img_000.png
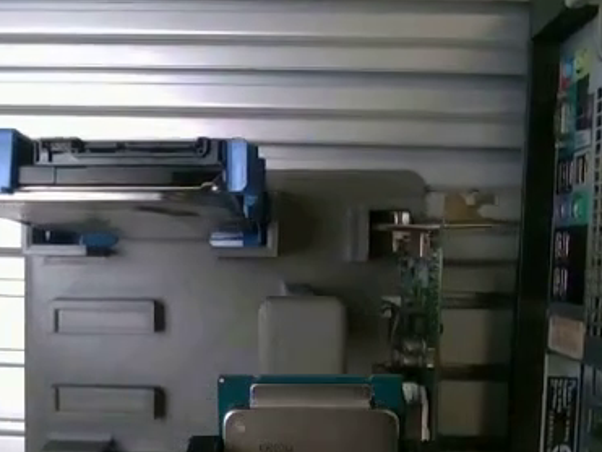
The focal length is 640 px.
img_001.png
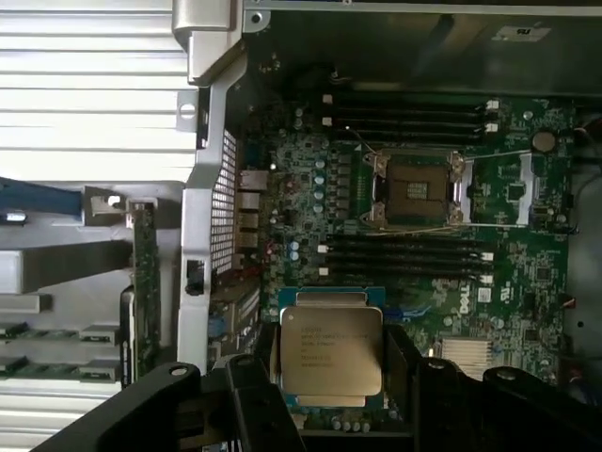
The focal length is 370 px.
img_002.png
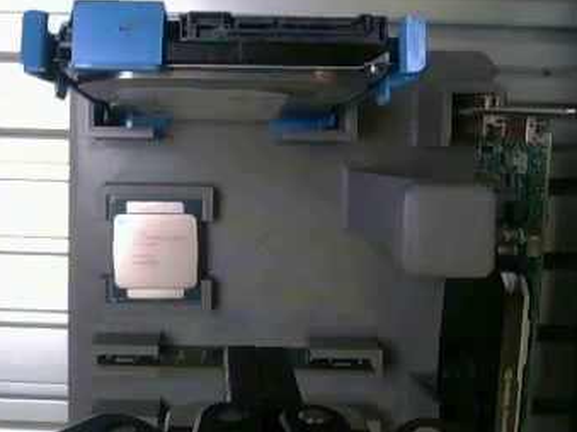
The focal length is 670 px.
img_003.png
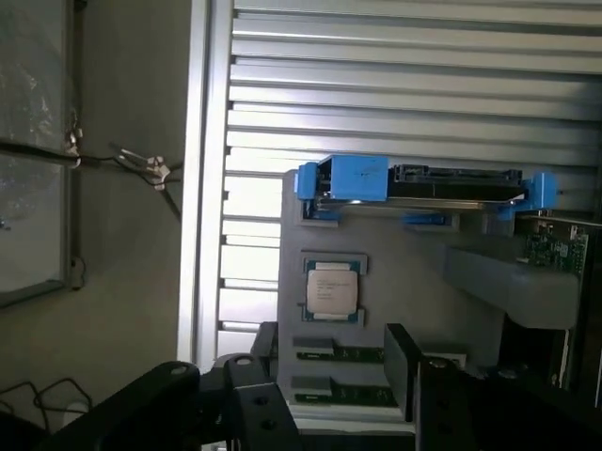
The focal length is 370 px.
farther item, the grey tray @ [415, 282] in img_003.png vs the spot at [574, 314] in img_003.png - the grey tray @ [415, 282] in img_003.png
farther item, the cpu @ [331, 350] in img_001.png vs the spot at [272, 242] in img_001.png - the spot at [272, 242] in img_001.png
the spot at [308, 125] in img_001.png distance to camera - 35.4 cm
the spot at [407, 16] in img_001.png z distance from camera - 20.5 cm
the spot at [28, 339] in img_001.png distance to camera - 36.5 cm
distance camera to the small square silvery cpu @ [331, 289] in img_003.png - 31.3 cm
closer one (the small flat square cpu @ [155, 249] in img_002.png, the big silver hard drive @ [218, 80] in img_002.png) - the big silver hard drive
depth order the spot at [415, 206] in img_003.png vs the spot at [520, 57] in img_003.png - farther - the spot at [520, 57] in img_003.png
